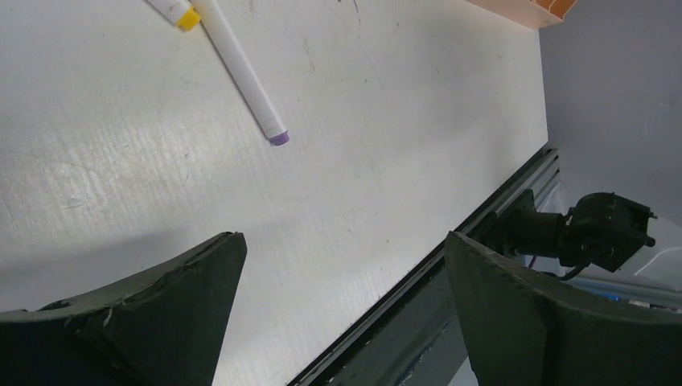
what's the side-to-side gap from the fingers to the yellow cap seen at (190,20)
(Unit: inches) 3.0 in to the left, approximately.
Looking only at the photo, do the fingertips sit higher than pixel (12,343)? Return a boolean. True.
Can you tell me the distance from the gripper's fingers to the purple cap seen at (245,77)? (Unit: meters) 0.109 m from the fingertips.
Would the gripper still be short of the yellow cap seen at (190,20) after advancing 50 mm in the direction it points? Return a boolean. true
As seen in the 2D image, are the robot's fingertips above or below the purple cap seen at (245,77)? The robot's fingertips appear below the purple cap seen at (245,77) in the 2D image.
